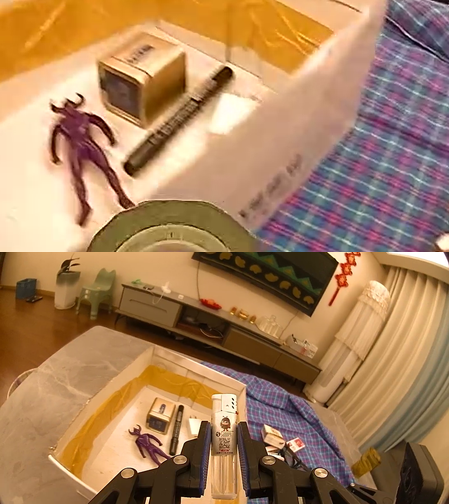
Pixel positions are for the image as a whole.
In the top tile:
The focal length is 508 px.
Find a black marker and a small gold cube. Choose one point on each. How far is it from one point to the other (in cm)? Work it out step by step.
Black marker: at (180, 119), depth ≈ 37.2 cm
Small gold cube: at (140, 86), depth ≈ 35.4 cm
Gap in the image plane ≈ 3.6 cm
Depth gap = 37.2 - 35.4 = 1.8 cm
Distance = √(gap in the image plane² + depth gap²) = √(3.6² + 1.8²) = 4.0 cm
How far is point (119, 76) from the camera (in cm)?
36.2
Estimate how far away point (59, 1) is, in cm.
37.9
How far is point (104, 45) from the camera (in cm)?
44.2
